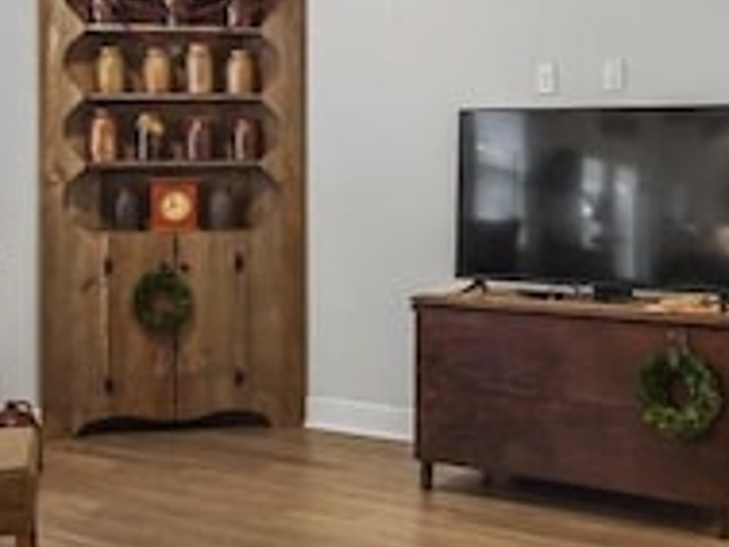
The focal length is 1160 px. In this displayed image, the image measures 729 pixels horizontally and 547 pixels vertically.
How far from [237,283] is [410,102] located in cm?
112

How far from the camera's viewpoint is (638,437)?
12.5 feet

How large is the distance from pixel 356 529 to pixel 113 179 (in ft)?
7.37

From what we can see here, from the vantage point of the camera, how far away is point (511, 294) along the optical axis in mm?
4223

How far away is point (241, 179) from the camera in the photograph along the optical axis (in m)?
5.37

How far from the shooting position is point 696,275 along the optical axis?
12.5 ft

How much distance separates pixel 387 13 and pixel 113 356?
6.18 ft

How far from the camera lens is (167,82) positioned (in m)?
5.18

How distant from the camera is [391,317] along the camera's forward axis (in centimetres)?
506

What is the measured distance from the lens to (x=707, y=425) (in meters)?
3.63

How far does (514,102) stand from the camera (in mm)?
4623

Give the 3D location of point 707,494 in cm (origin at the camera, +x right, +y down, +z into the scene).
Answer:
(108, 68, 368)

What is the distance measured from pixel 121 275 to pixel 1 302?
50cm

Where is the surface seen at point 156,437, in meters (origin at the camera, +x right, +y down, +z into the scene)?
(-0.87, 0.67, 5.15)

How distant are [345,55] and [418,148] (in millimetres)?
559

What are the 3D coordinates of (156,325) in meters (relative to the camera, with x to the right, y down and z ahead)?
(-0.88, 0.20, 5.13)

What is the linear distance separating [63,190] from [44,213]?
0.42ft

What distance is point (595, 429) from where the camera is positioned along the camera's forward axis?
12.8 feet
